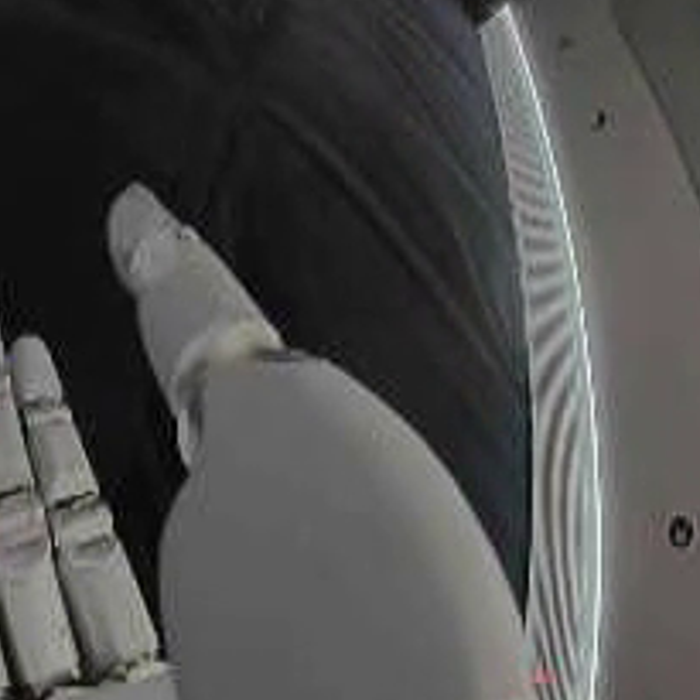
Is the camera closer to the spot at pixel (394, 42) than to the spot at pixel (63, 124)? No
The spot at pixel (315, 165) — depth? 0.99 m
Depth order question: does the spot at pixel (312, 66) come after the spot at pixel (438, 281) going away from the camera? No
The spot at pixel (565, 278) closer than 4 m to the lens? Yes
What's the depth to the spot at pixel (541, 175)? 2.11 m
